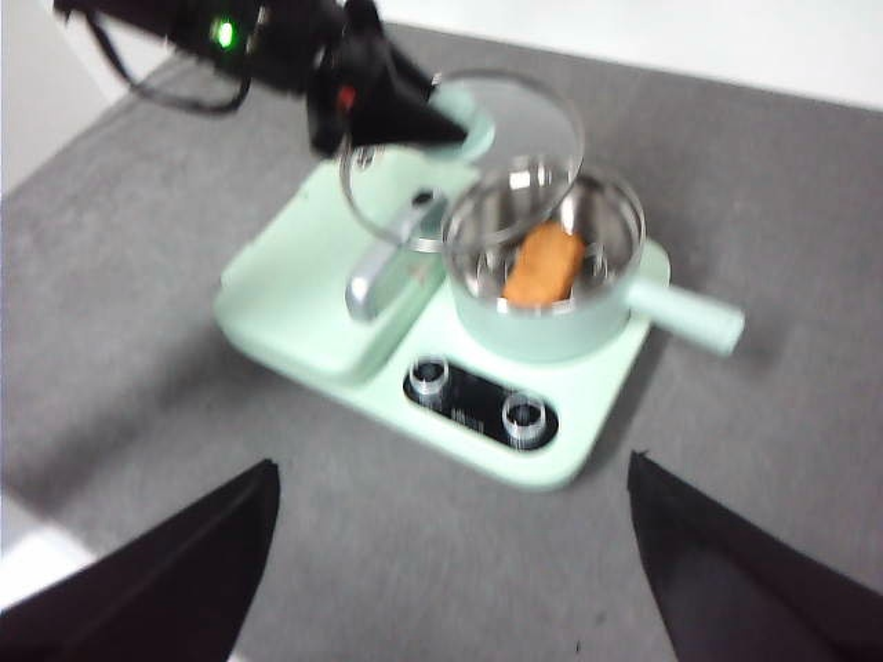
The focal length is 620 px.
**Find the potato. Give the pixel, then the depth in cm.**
<542, 264>, 46.4 centimeters

